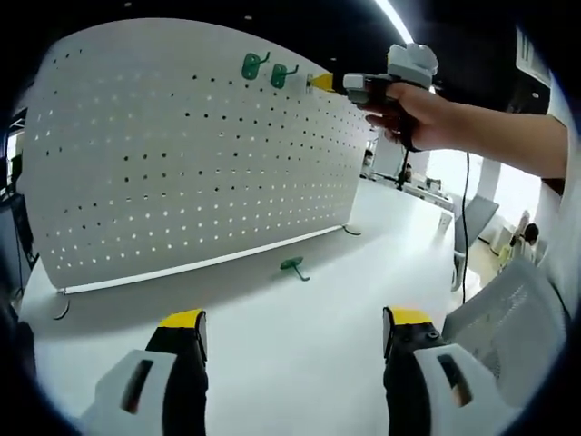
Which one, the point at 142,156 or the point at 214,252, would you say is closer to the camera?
the point at 142,156

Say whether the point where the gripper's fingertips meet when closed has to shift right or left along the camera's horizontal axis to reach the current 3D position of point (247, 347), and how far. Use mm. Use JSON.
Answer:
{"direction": "left", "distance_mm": 48}

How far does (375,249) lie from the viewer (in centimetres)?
45.2

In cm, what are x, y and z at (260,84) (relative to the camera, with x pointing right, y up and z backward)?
(-4.7, 20.1, -22.8)

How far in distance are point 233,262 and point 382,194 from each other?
120.8 cm

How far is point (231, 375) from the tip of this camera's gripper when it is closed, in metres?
0.120

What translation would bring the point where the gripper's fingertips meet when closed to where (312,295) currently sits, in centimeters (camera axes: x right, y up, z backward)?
(3.3, -6.2, -15.2)

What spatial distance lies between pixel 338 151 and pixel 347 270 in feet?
0.845

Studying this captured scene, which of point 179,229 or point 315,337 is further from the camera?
point 179,229

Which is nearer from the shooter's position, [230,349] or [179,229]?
[230,349]

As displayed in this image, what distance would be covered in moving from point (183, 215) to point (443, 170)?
224.88 inches

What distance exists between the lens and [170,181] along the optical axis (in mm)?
207

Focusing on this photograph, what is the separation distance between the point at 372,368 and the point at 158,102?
402 mm

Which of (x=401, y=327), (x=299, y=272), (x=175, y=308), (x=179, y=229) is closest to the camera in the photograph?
(x=401, y=327)

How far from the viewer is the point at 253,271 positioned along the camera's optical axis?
0.309 meters

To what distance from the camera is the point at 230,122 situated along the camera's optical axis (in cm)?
22.8

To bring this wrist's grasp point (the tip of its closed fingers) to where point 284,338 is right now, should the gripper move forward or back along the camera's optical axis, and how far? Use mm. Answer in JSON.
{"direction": "forward", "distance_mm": 74}

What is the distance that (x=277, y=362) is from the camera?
165mm

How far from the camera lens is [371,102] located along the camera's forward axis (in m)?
0.221

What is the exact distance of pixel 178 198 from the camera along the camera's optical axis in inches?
8.82

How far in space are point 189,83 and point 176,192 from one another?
145mm

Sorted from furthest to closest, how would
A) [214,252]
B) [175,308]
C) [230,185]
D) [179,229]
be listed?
1. [214,252]
2. [230,185]
3. [179,229]
4. [175,308]

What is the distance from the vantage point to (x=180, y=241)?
0.811ft

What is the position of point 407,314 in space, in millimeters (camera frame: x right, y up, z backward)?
(64, -52, -84)

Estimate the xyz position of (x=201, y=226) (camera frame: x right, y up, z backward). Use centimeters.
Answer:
(-13.5, -0.7, -26.5)

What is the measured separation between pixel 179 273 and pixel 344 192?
42.2 cm

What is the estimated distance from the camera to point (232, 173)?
0.875 ft
